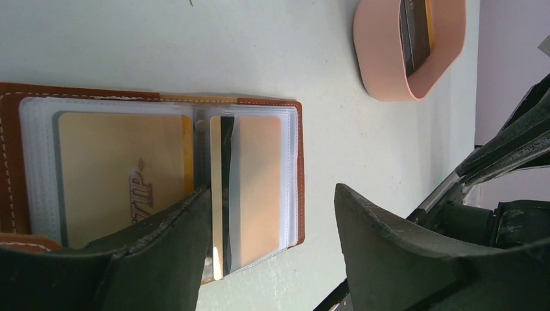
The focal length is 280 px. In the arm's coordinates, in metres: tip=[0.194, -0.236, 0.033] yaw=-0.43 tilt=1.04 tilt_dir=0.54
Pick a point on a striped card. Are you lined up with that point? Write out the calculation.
Striped card: at (250, 188)
Spot straight below the gripper: (253, 185)
Error right in the picture ≈ -0.002 m
Error up in the picture ≈ -0.001 m
Picture right, in the arm's axes = (cos(yaw), sin(yaw)) = (cos(-0.43), sin(-0.43)) = (0.909, -0.417)
Picture up, in the arm's axes = (-sin(yaw), cos(yaw)) = (0.417, 0.909)
Move = error right * picture right + error up * picture up = -0.002 * (0.909, -0.417) + (-0.001) * (0.417, 0.909) = (-0.002, 0.000) m
Target = tip + move = (0.194, -0.236) + (-0.002, 0.000) = (0.192, -0.236) m
Distance to move = sqrt((-0.002)^2 + 0.000^2) = 0.002 m
Lined up (within 0.02 m)? 0.002 < 0.02, so yes
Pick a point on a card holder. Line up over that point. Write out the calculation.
Card holder: at (300, 168)
Spot straight below the gripper: (253, 185)
Error right in the picture ≈ 0.051 m
Error up in the picture ≈ 0.005 m
Picture right, in the arm's axes = (cos(yaw), sin(yaw)) = (cos(-0.43), sin(-0.43)) = (0.909, -0.417)
Picture up, in the arm's axes = (-sin(yaw), cos(yaw)) = (0.417, 0.909)
Move = error right * picture right + error up * picture up = 0.051 * (0.909, -0.417) + 0.005 * (0.417, 0.909) = (0.048, -0.017) m
Target = tip + move = (0.194, -0.236) + (0.048, -0.017) = (0.242, -0.253) m
Distance to move = sqrt(0.048^2 + (-0.017)^2) = 0.051 m
Lined up to begin with (within 0.02 m)? 0.051 >= 0.02, so no
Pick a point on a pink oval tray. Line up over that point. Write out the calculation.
Pink oval tray: at (379, 58)
Spot straight below the gripper: (253, 185)
Error right in the picture ≈ 0.120 m
Error up in the picture ≈ 0.090 m
Picture right, in the arm's axes = (cos(yaw), sin(yaw)) = (cos(-0.43), sin(-0.43)) = (0.909, -0.417)
Picture up, in the arm's axes = (-sin(yaw), cos(yaw)) = (0.417, 0.909)
Move = error right * picture right + error up * picture up = 0.120 * (0.909, -0.417) + 0.090 * (0.417, 0.909) = (0.147, 0.032) m
Target = tip + move = (0.194, -0.236) + (0.147, 0.032) = (0.341, -0.204) m
Distance to move = sqrt(0.147^2 + 0.032^2) = 0.150 m
Lined up to begin with (within 0.02 m)? 0.150 >= 0.02, so no
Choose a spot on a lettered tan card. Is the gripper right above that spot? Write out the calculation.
Lettered tan card: at (117, 175)
Spot straight below the gripper: (253, 185)
Error right in the picture ≈ -0.070 m
Error up in the picture ≈ 0.014 m
Picture right, in the arm's axes = (cos(yaw), sin(yaw)) = (cos(-0.43), sin(-0.43)) = (0.909, -0.417)
Picture up, in the arm's axes = (-sin(yaw), cos(yaw)) = (0.417, 0.909)
Move = error right * picture right + error up * picture up = -0.070 * (0.909, -0.417) + 0.014 * (0.417, 0.909) = (-0.058, 0.042) m
Target = tip + move = (0.194, -0.236) + (-0.058, 0.042) = (0.136, -0.194) m
Distance to move = sqrt((-0.058)^2 + 0.042^2) = 0.072 m
Lined up (within 0.02 m)? 0.072 >= 0.02, so no
